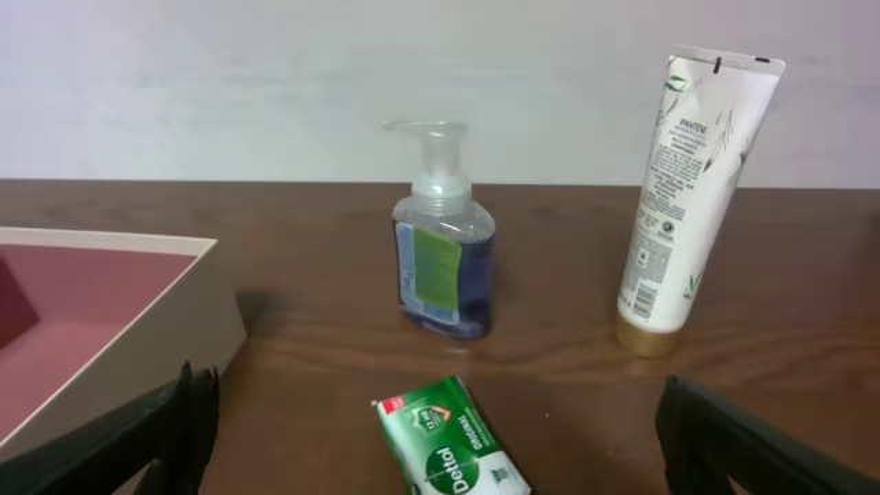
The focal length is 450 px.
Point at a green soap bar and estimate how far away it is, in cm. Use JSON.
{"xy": [451, 443], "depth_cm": 23.9}
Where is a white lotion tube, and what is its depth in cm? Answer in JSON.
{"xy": [684, 193], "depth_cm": 26.8}
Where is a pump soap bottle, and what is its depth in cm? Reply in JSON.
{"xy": [440, 248], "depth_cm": 30.9}
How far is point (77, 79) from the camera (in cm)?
57.7
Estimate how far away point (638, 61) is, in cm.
51.8
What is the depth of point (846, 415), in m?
0.287
